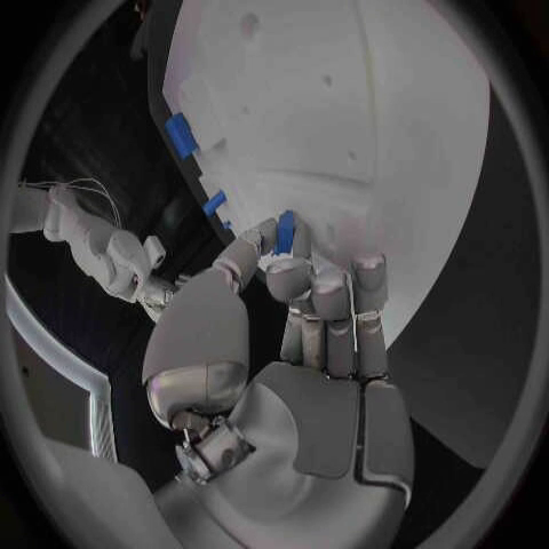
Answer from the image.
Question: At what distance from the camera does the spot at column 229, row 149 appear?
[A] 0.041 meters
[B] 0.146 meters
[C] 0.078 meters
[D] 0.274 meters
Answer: [B]

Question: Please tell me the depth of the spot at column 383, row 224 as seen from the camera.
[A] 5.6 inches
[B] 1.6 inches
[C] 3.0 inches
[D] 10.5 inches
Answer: [C]

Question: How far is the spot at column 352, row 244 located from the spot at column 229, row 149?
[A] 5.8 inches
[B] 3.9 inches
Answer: [A]

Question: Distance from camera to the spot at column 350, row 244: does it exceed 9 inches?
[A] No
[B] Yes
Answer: [A]

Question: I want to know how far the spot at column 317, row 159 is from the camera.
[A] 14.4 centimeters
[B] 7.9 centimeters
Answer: [B]

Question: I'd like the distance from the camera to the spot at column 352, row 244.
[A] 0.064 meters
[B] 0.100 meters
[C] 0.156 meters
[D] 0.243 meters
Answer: [B]

